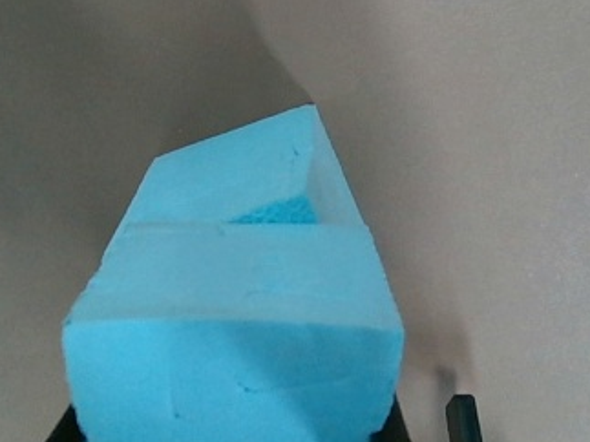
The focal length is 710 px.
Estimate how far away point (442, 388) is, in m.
0.280
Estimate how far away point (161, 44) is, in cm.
22.6
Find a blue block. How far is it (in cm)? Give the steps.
Pixel: (234, 331)
Opposite edges: (64, 341), (402, 341)
Span in pixels = 402 - 64 = 338 px
Actual span ≈ 5.8 cm
Depth = focal length * actual span / span in pixels = 710 * 5.8 / 338 = 12.2 cm
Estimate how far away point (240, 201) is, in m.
0.187
